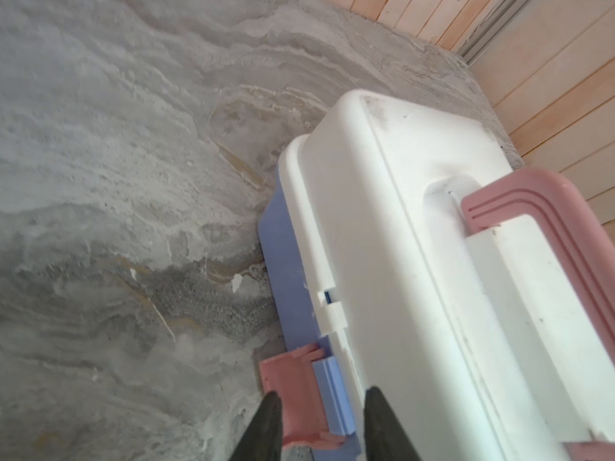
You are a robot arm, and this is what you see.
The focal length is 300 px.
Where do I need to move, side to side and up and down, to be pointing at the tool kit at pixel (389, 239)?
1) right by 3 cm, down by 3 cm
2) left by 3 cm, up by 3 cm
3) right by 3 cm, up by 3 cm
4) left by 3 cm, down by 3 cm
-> 3) right by 3 cm, up by 3 cm
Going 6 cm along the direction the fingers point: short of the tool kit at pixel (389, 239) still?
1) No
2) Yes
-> 1) No
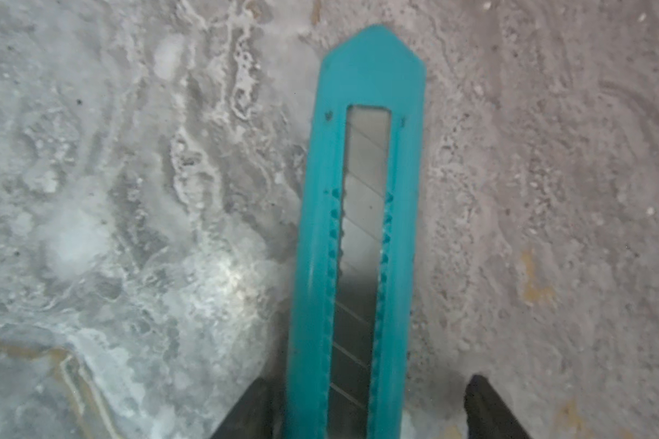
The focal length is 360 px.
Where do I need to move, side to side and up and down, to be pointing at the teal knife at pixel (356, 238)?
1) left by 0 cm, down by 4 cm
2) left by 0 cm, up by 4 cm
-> 2) left by 0 cm, up by 4 cm
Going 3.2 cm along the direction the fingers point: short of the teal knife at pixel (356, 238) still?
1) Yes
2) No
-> 2) No
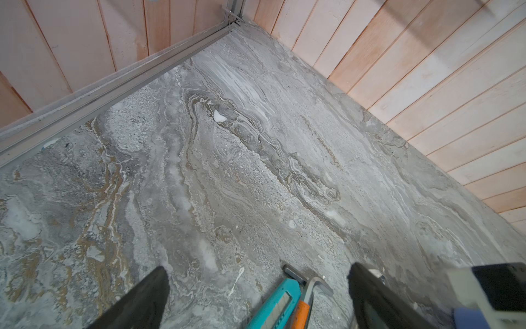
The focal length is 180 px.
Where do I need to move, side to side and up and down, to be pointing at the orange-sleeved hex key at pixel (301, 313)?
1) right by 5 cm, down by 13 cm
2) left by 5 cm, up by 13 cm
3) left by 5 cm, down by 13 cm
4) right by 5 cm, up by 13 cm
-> 1) right by 5 cm, down by 13 cm
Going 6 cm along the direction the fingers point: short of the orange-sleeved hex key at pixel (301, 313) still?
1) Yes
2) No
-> 2) No
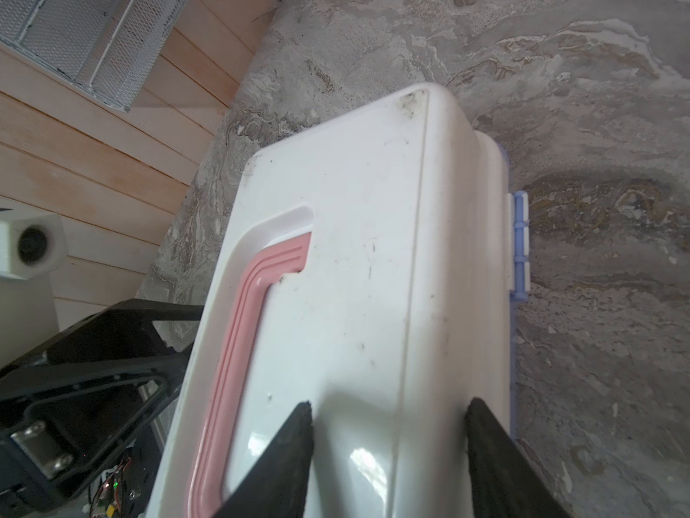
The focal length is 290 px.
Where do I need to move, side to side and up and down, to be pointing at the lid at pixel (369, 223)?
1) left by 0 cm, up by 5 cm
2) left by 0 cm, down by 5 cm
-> 1) left by 0 cm, up by 5 cm
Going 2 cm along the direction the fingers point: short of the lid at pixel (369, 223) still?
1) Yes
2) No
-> 1) Yes
